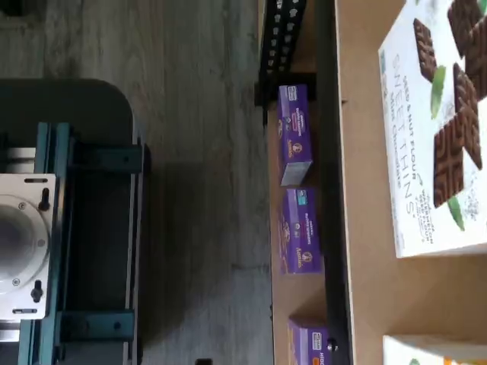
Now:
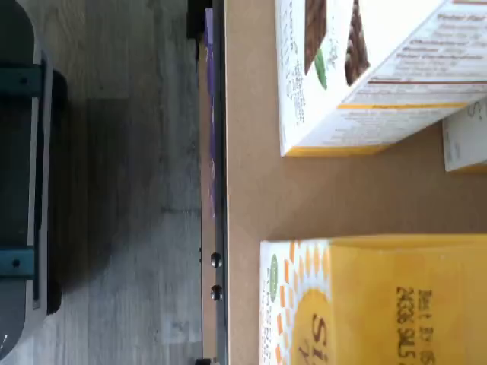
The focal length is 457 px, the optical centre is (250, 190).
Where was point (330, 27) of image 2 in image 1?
[468, 187]
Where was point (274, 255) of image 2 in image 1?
[414, 360]
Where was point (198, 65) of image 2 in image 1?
[266, 131]
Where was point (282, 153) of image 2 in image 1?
[398, 256]
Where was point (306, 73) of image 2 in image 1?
[435, 206]
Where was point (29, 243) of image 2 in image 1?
[127, 306]
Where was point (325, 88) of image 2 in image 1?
[462, 229]
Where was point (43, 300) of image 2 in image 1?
[134, 359]
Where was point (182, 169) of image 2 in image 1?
[251, 228]
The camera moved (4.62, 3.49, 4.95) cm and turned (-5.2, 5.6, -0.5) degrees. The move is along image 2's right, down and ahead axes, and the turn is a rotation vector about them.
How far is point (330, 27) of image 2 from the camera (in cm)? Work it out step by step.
Match in image 1: (468, 187)
Lens distortion: small
Without the rotation = (468, 187) rotated by (5.2, -5.6, 0.5) degrees = (416, 148)
Parallax in y = 148 - 27 = 121 px
Pixels from centre = 148 - 190 = -42 px
Depth = (focal length * move down - pixels from centre * move ahead) / parallax = (457 * 3.49 - (-42) * 4.95) / 121 = (1594.93 - (-207.9)) / 121 = 1802.83 / 121 = 14.9 cm
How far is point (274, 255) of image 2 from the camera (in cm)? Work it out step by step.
Match in image 1: (414, 360)
Lens distortion: small
Without the rotation = (414, 360) rotated by (5.2, -5.6, 0.5) degrees = (360, 311)
Parallax in x = 360 - 274 = 86 px
Pixels from centre = 360 - 250 = 110 px
Depth = (focal length * move right - pixels from centre * move ahead) / parallax = (457 * 4.62 - 110 * 4.95) / 86 = (2111.34 - 544.5) / 86 = 1566.84 / 86 = 18.2 cm
